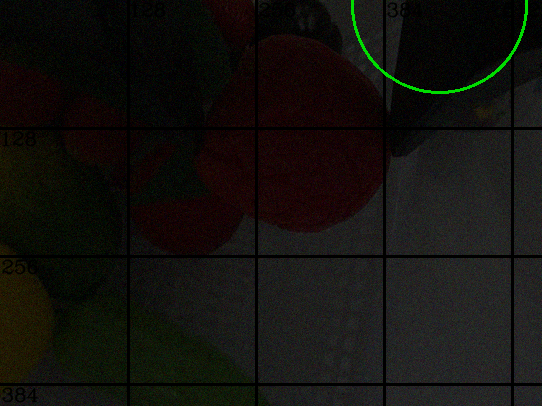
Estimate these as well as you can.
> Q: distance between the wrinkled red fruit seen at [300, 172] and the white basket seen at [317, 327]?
148 mm
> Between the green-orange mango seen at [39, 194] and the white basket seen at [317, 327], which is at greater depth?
The white basket
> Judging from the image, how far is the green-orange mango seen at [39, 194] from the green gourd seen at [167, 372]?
109 mm
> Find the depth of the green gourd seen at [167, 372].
227 mm
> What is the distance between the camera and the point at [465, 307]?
370 mm
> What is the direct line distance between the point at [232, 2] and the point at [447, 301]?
287 mm
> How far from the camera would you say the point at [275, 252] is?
301 mm
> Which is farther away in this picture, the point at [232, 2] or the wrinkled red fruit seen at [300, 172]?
The point at [232, 2]
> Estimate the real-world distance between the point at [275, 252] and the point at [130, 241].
95 mm
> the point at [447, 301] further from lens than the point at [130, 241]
Yes
